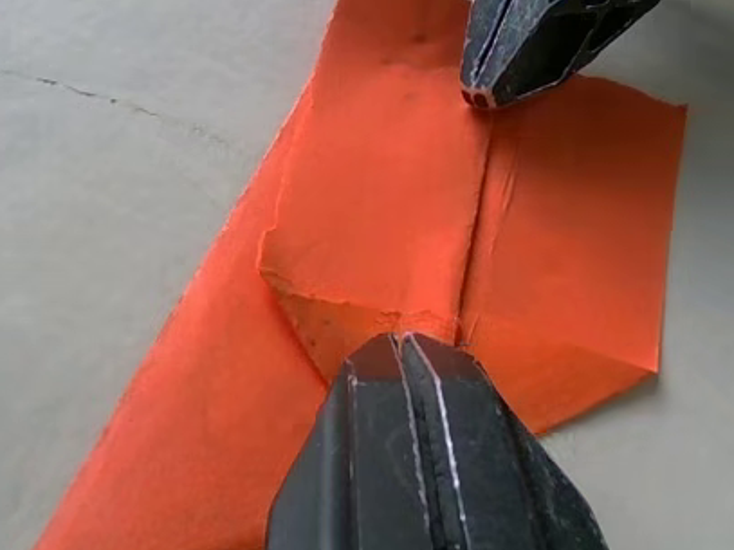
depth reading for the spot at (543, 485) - 65 mm
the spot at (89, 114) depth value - 123 mm
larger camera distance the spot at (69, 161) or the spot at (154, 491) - the spot at (69, 161)
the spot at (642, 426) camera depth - 111 mm
